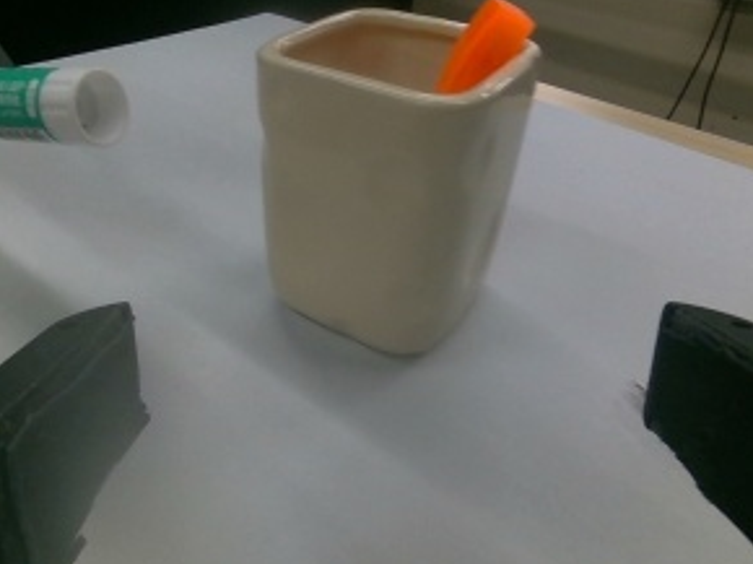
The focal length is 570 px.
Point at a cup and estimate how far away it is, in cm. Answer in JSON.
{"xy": [388, 172], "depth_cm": 17.1}
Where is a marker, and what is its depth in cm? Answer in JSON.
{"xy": [489, 42], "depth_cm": 18.6}
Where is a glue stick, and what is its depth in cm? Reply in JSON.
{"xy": [29, 102], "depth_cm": 18.0}
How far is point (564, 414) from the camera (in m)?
0.206
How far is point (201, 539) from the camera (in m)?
0.166
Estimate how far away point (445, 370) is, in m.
0.222
